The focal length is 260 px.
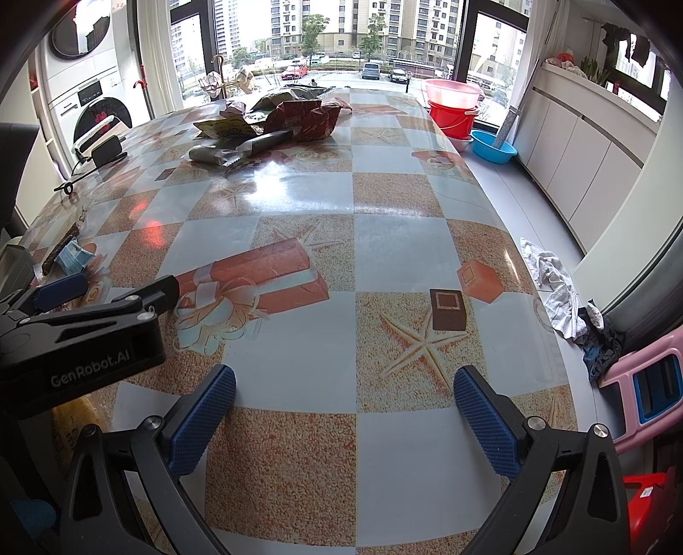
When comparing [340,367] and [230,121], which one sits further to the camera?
[230,121]

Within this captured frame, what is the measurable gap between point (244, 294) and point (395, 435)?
104 mm

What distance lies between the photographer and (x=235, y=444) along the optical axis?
0.09m

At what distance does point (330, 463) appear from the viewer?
0.09 m

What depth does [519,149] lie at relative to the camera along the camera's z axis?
1.31m

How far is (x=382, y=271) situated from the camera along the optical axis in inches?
5.75

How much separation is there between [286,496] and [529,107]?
6.619 feet

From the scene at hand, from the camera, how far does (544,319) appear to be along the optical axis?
130mm

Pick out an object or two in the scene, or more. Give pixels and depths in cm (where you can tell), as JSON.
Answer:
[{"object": "blue basin", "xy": [491, 152], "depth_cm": 133.1}, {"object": "blue packet", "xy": [75, 256]}, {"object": "pink stool", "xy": [653, 384]}]

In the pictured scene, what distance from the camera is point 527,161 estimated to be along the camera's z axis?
49.40 inches

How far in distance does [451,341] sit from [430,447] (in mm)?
53

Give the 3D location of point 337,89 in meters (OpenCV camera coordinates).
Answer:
(-0.012, -0.332, 0.338)

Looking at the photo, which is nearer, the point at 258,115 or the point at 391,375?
the point at 391,375

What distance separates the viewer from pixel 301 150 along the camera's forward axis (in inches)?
9.30

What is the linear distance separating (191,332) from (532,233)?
1.36 meters

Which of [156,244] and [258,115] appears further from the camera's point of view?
[258,115]

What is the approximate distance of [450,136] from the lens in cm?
133.7

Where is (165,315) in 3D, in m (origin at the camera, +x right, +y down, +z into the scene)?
(-0.104, 0.014, 0.127)
